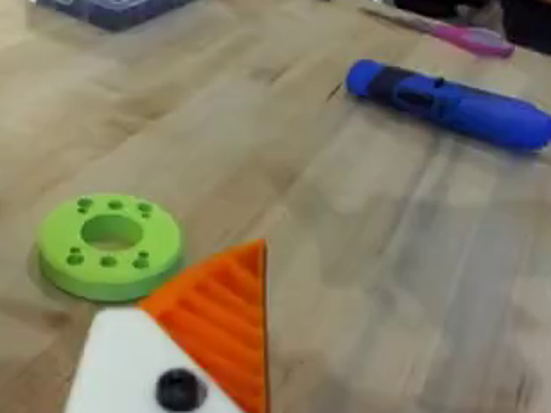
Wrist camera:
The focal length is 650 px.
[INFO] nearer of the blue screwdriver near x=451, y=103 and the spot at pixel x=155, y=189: The spot at pixel x=155, y=189.
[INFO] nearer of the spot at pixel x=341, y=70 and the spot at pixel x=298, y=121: The spot at pixel x=298, y=121.
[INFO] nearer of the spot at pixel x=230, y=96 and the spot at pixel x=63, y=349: The spot at pixel x=63, y=349.
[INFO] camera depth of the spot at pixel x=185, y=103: 604 mm.
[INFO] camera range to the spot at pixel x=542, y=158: 641 mm.
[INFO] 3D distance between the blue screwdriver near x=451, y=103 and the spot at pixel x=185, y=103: 253 mm.
